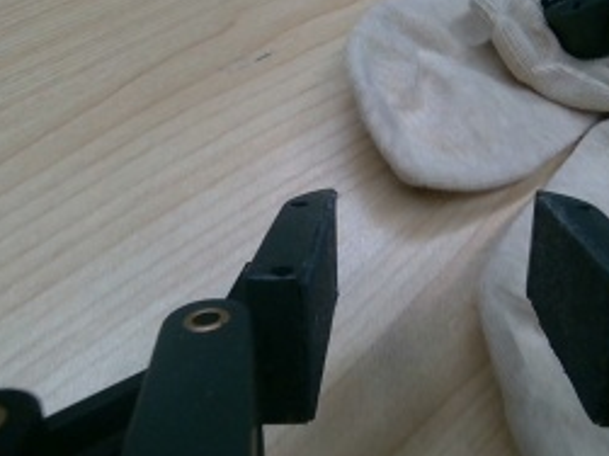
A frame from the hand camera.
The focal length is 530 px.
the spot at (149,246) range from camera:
14 cm
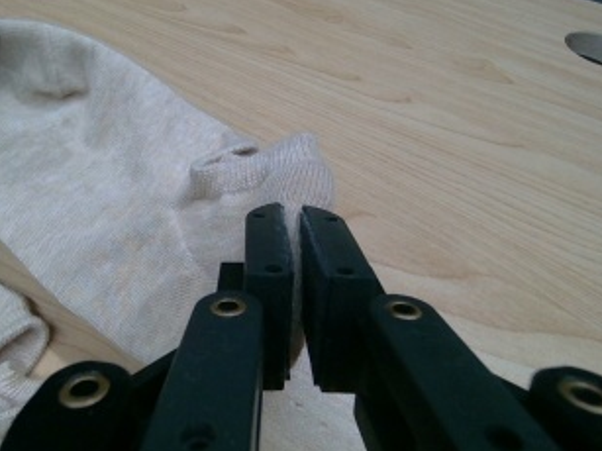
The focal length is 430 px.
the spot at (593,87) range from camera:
29 cm
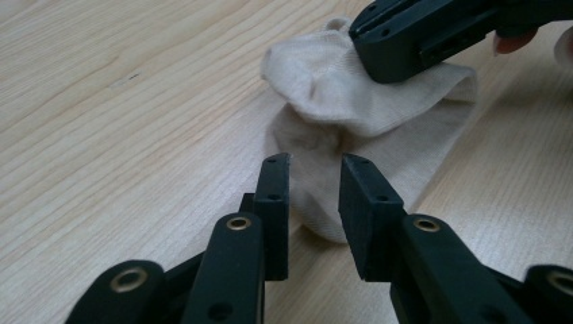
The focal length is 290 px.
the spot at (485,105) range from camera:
16 cm
